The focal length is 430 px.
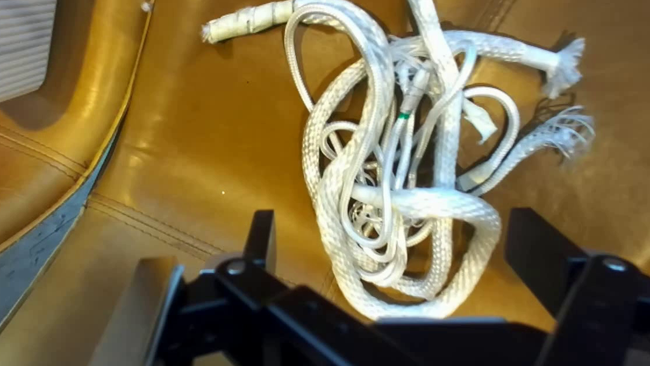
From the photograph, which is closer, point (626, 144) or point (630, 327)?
point (630, 327)

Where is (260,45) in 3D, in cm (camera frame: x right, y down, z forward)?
(-4.7, -10.1, 30.9)

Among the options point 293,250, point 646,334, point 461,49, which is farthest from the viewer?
point 293,250

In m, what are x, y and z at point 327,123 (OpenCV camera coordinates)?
(0.002, -0.045, 0.323)

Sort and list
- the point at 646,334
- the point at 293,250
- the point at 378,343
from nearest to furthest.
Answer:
the point at 378,343 < the point at 646,334 < the point at 293,250

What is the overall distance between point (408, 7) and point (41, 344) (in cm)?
31.4

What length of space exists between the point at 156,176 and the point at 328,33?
174mm

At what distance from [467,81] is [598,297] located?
0.793 ft

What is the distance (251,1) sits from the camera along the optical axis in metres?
0.30

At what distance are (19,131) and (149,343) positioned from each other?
0.31m

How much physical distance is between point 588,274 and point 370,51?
0.21 metres

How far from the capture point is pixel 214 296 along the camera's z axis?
0.11 meters

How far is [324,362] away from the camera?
80 mm

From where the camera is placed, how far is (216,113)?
0.33 m

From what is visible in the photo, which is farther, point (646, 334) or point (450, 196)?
point (450, 196)

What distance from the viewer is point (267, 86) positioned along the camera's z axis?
321mm

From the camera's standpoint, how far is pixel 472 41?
29.6 cm

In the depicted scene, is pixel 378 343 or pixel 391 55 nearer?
pixel 378 343

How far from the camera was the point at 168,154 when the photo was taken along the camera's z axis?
1.112 feet

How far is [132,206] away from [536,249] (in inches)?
11.40

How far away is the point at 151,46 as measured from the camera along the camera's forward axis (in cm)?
31.4

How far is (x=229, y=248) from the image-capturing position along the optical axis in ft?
1.12

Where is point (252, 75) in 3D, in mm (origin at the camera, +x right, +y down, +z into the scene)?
(-55, -81, 319)
